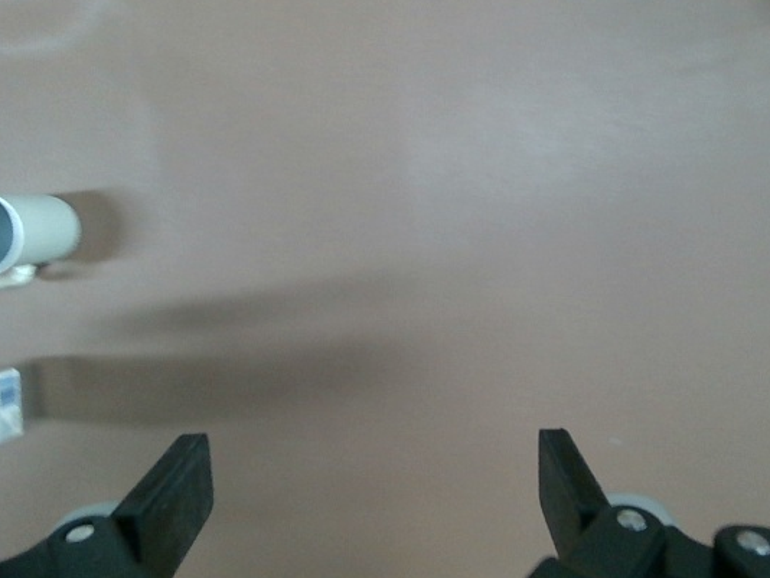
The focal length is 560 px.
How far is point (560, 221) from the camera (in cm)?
61.0
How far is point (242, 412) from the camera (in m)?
0.651
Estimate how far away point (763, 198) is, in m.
0.594
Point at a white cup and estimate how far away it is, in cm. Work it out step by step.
Pixel: (2, 234)
Edge pixels: (5, 196), (20, 267)
Apparent span = sqrt((20 - 5)**2 + (267 - 196)**2) = 73 px
Actual span ~ 7.2 cm
Depth = focal length * actual span / apparent span = 560 * 7.2 / 73 = 55.2 cm
